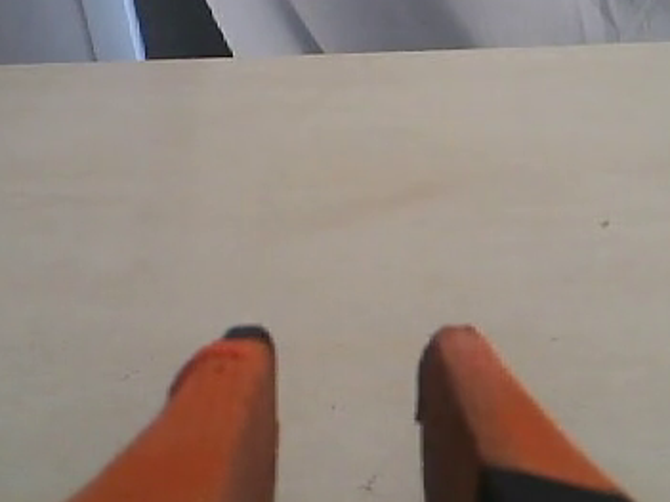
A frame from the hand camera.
**i need the depth for the point at (44, 359)
No need to be exact.**
43 cm

**how far away is the point at (380, 409) from the point at (474, 428)
No need to be exact.**
30 cm

**Is the distance from the camera to the point at (188, 50) greater than the distance to the point at (474, 428)? (Y/N)**
Y

**the point at (335, 476) vs the point at (222, 8), which is further away**
the point at (222, 8)

**Is the distance from the camera to the point at (441, 159) greater than the distance to the point at (380, 409)? (Y/N)**
Y

**What is the Euclidean distance between the point at (188, 50) and the point at (222, 8)? No need to be exact.**
28 cm

